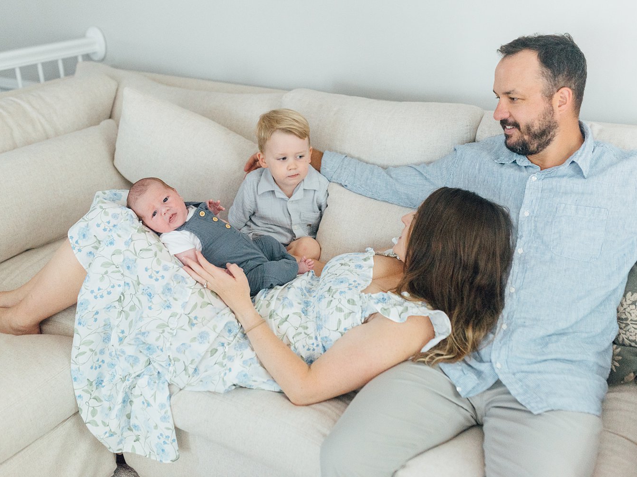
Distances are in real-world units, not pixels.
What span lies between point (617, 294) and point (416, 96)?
1.16 metres

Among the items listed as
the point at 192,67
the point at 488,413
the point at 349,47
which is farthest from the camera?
the point at 192,67

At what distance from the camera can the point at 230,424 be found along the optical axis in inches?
57.9

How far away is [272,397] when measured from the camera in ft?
4.94

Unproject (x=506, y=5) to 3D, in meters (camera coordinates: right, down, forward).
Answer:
(0.65, -0.81, 2.06)

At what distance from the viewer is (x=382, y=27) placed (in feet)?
7.70

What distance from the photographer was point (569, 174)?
1.62 m

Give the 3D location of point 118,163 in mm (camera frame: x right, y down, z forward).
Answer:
(-780, -291, 2306)

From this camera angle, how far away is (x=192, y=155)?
7.24 feet

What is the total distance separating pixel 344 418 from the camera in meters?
1.38

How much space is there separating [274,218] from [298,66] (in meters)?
0.89

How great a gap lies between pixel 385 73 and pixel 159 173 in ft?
3.24

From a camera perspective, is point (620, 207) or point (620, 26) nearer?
point (620, 207)

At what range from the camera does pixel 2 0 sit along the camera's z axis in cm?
341

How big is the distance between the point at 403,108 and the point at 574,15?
0.63m

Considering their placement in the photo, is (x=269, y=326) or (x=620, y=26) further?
(x=620, y=26)

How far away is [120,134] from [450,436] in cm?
164

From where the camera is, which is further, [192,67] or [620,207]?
[192,67]

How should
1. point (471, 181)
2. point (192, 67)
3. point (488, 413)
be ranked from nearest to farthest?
point (488, 413) → point (471, 181) → point (192, 67)

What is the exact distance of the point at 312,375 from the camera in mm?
1428

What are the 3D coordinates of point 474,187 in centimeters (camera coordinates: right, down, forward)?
(47, -15, 179)

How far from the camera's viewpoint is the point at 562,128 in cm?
165

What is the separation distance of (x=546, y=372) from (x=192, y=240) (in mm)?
1027
